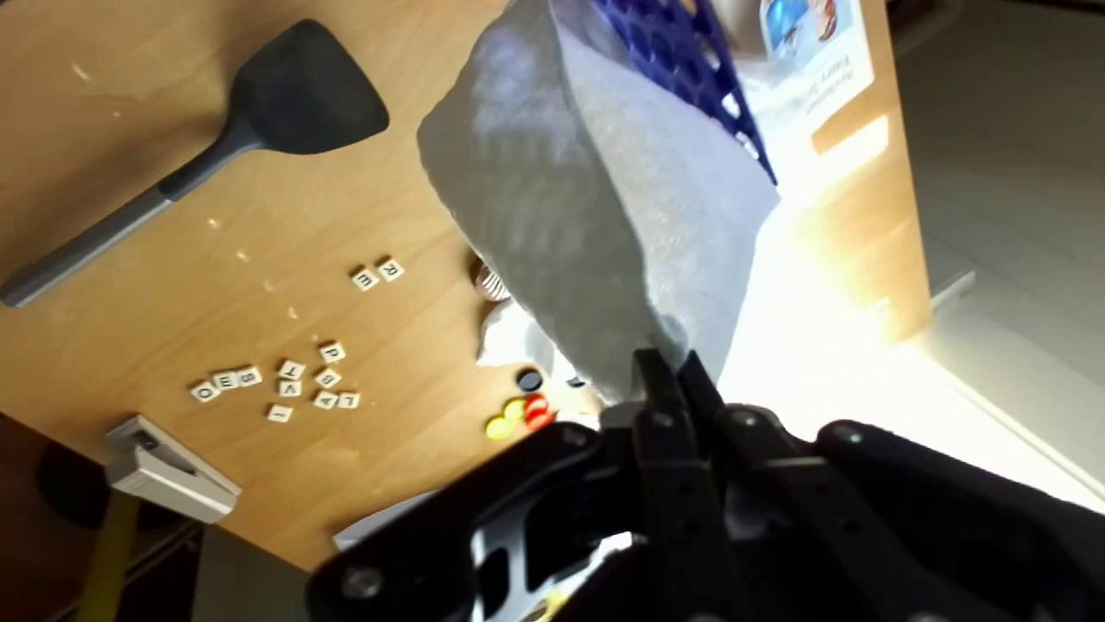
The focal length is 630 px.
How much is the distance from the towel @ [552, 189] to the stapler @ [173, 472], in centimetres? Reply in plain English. A straight line from the towel @ [552, 189] to the stapler @ [173, 472] would be 61.2 cm long.
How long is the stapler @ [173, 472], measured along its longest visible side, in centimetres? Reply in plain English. The maximum extent of the stapler @ [173, 472] is roughly 14.0 cm.
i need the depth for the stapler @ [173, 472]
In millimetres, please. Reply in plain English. The stapler @ [173, 472] sits 620 mm from the camera.
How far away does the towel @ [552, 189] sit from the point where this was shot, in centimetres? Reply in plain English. The towel @ [552, 189] has a depth from the camera of 17.6 cm.
